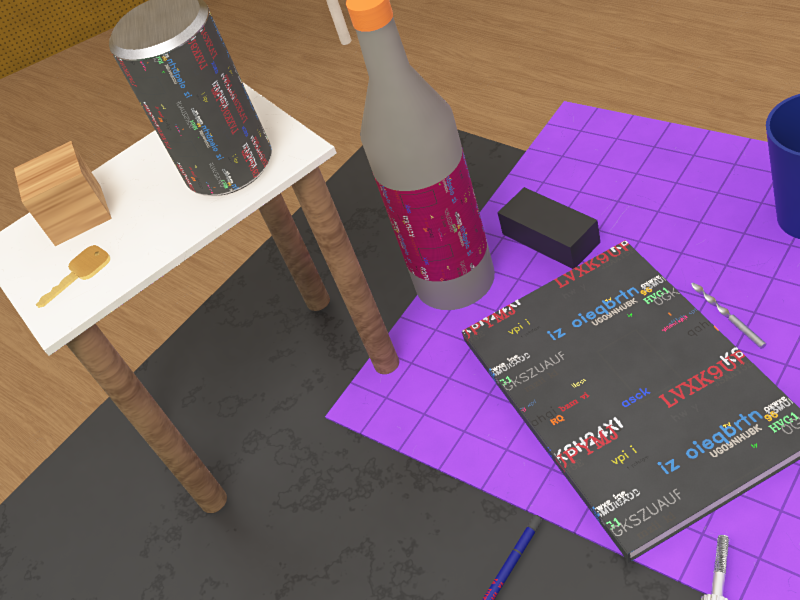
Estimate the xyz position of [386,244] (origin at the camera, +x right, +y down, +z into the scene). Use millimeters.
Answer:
(-13, -55, 950)

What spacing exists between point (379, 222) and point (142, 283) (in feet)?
1.26

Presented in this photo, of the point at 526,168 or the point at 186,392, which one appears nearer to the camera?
the point at 186,392

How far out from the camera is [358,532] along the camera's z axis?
29.44 inches

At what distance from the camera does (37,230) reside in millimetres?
689

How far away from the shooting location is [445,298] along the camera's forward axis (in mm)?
858

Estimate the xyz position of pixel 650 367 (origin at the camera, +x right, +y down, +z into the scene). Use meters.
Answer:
(0.199, 0.054, 0.759)

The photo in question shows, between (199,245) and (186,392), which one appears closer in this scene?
(199,245)

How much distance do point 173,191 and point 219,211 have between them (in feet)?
0.16

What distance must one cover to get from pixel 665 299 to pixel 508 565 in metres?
0.26

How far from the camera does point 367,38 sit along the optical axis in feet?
2.24

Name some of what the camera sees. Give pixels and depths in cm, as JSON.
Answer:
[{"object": "can", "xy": [192, 94], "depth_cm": 59.6}, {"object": "bottle", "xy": [420, 168], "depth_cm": 74.4}]

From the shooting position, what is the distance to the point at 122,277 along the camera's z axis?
2.072 feet

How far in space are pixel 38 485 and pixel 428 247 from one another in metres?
0.41

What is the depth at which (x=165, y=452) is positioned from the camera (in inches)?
28.43

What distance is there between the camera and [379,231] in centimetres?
96.4

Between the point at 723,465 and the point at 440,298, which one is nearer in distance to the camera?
the point at 723,465

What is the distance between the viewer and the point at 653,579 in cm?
66.5
